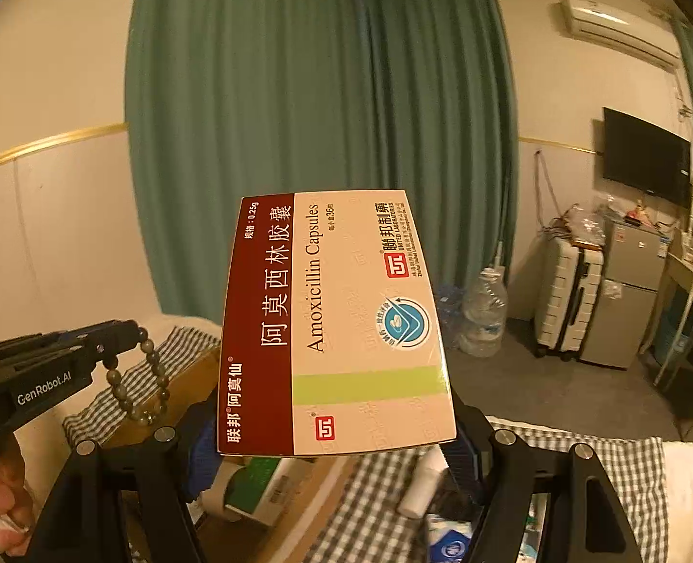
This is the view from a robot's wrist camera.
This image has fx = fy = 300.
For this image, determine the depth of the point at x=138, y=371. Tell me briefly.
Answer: Maybe 52.2 cm.
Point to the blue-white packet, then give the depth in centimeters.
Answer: x=447, y=542, 21.0 cm
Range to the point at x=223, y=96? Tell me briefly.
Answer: 81.6 cm or so.
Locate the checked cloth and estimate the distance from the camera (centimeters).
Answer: x=364, y=527, 26.2 cm
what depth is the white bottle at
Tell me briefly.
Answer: Maybe 28.5 cm.
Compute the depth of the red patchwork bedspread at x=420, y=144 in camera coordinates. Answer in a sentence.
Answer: This image doesn't seem to have a red patchwork bedspread in it.
